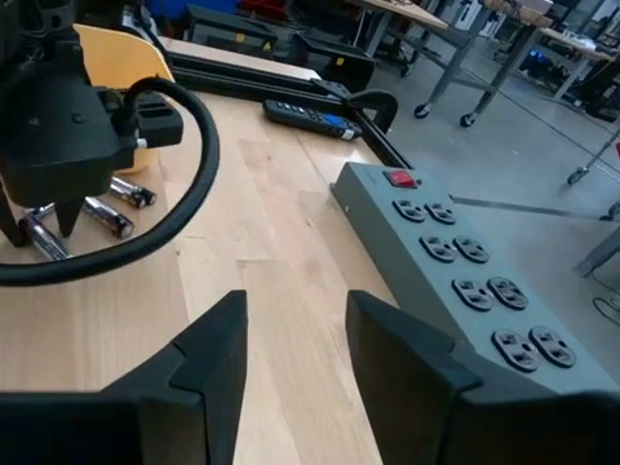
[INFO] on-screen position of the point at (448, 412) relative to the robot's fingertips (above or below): below
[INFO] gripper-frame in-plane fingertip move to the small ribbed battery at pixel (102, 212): left 5.1 inches, then down 1.6 inches
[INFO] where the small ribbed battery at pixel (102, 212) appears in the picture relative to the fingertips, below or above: above
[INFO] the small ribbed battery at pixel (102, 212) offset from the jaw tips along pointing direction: 8.1 inches
